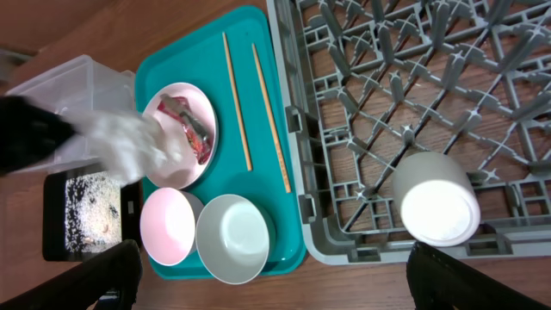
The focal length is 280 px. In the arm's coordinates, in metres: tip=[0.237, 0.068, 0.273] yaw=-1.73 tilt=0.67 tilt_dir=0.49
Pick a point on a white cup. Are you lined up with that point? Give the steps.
White cup: at (435, 198)
Going straight down, the gripper lands at: (369, 201)
Error right in the image ≈ 0.060 m
Error up in the image ≈ 0.013 m
Image right, in the arm's axes = (cos(yaw), sin(yaw)) = (cos(-1.73), sin(-1.73)) = (-0.159, -0.987)
Image up, in the arm's axes = (-sin(yaw), cos(yaw)) = (0.987, -0.159)
Move = error right · image right + error up · image up = 0.060 · (-0.159, -0.987) + 0.013 · (0.987, -0.159) = (0.003, -0.061) m
New position = tip + move = (0.237, 0.068) + (0.003, -0.061) = (0.240, 0.007) m
Length of the move = √(0.003² + (-0.061)²) = 0.061 m
Lined up (within 0.02 m)? 0.061 ≥ 0.02, so no
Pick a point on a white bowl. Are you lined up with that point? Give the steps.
White bowl: at (232, 235)
Going straight down, the gripper lands at: (369, 201)
Error right in the image ≈ -0.202 m
Error up in the image ≈ -0.061 m
Image right, in the arm's axes = (cos(yaw), sin(yaw)) = (cos(-1.73), sin(-1.73)) = (-0.159, -0.987)
Image up, in the arm's axes = (-sin(yaw), cos(yaw)) = (0.987, -0.159)
Move = error right · image right + error up · image up = -0.202 · (-0.159, -0.987) + (-0.061) · (0.987, -0.159) = (-0.028, 0.209) m
New position = tip + move = (0.237, 0.068) + (-0.028, 0.209) = (0.209, 0.277) m
Length of the move = √((-0.028)² + 0.209²) = 0.211 m
Lined up (within 0.02 m)? 0.211 ≥ 0.02, so no
